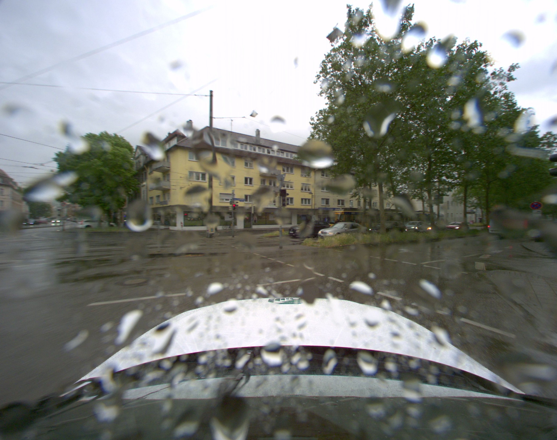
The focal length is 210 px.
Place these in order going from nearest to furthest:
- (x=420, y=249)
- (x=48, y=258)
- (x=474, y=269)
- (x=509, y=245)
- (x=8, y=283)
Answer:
(x=8, y=283)
(x=474, y=269)
(x=48, y=258)
(x=420, y=249)
(x=509, y=245)

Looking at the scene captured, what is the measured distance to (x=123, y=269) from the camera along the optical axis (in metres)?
6.13

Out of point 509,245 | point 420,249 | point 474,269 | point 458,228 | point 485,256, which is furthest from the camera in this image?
point 458,228

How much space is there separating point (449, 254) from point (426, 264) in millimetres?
3058

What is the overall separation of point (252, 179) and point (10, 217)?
76.7 meters

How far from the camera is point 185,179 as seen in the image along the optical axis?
2845 cm

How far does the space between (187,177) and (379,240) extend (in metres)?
25.4

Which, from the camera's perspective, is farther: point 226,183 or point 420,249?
point 226,183

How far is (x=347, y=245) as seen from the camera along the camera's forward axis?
1249 cm

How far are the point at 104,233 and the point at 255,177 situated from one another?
67.0 ft

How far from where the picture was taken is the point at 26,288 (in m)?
4.50

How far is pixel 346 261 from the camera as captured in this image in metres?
7.95

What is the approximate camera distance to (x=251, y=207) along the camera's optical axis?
109ft

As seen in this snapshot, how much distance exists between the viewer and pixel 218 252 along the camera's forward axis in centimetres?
948

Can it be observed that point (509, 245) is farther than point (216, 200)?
No

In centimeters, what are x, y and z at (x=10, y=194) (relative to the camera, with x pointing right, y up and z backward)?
(-7701, 687, -5897)

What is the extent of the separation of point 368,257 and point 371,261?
2.57 feet

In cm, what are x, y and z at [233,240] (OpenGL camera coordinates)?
(-354, -158, -1512)

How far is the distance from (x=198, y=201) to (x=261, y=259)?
24022mm

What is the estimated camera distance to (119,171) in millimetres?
28120

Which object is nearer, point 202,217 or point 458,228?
point 458,228

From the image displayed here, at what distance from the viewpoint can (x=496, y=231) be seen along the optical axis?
19.6 m

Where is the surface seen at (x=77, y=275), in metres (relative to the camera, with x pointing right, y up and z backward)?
(-5.45, -1.49, -5.53)
